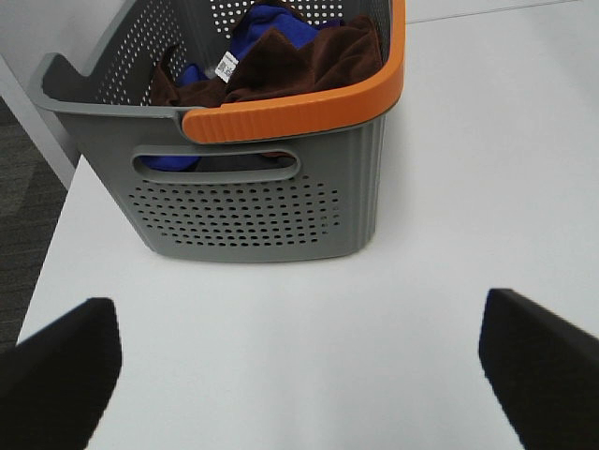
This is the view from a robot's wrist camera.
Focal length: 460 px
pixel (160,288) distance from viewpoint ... 43.1 cm.
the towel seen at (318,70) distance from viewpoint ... 48.7 cm.
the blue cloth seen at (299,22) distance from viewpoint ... 58.8 cm.
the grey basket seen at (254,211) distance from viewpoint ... 36.8 cm.
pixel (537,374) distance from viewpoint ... 9.7 cm.
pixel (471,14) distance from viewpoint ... 69.3 cm.
